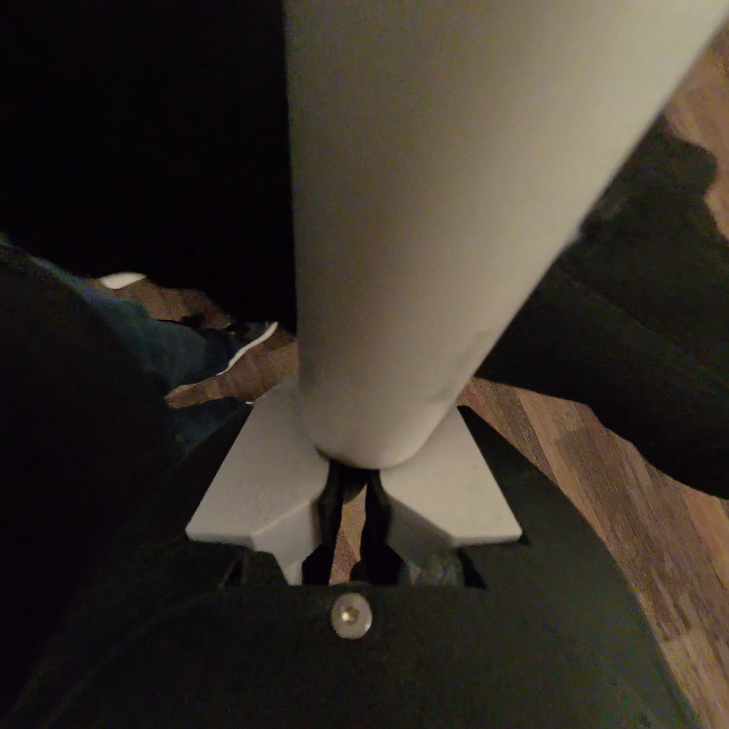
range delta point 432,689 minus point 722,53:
-1307 millimetres
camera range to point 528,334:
107 millimetres
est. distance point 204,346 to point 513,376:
747 millimetres
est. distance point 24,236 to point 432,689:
140 millimetres
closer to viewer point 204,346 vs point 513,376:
point 513,376
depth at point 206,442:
81 millimetres
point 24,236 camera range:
98 millimetres
